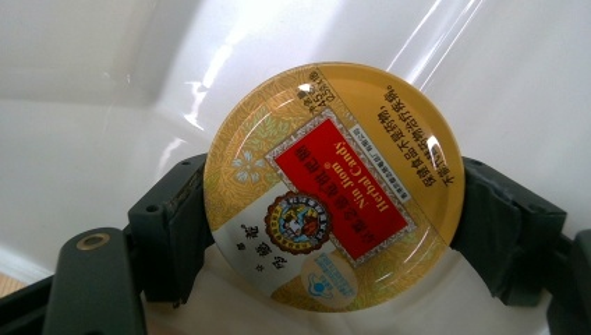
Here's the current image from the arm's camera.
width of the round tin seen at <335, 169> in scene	6.0 centimeters
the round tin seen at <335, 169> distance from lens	6.8 centimeters
